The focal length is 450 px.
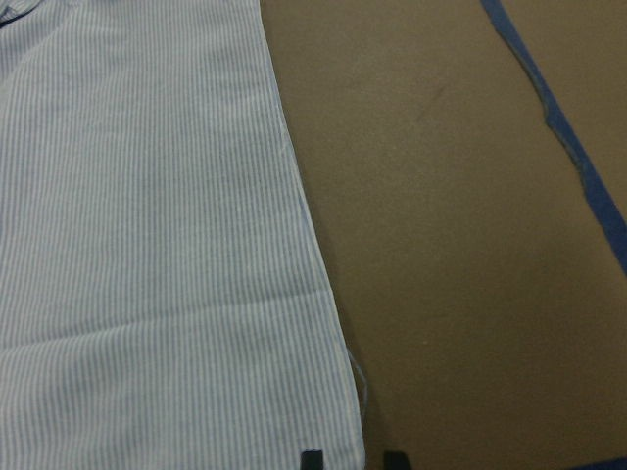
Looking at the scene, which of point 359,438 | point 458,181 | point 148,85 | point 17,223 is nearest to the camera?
point 359,438

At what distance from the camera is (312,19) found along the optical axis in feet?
0.866

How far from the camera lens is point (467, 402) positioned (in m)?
0.167

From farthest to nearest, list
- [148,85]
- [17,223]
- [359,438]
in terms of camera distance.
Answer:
[148,85] → [17,223] → [359,438]

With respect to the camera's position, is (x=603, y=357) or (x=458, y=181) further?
(x=458, y=181)

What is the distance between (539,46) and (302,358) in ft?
0.645

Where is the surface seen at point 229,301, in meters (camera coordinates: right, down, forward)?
(-0.036, 0.029, 0.194)

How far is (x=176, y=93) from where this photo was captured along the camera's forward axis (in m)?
0.249

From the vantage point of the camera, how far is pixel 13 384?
0.621 ft

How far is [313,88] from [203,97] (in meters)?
0.060

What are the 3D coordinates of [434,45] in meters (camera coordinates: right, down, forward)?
(0.064, -0.101, 0.243)

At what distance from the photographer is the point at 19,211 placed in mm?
230

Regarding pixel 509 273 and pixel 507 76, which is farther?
pixel 507 76

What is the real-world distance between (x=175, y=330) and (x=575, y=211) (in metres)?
0.177

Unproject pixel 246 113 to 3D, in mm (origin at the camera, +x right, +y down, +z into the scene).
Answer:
(-36, -63, 237)

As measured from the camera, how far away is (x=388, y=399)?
17.1 centimetres

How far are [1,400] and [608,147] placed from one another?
11.17 inches

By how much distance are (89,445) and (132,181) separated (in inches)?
4.75

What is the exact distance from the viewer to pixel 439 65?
23.6cm

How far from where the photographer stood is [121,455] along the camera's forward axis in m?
0.172

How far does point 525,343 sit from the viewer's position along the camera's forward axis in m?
0.173

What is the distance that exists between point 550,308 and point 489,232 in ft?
0.126

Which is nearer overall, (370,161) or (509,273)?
(509,273)
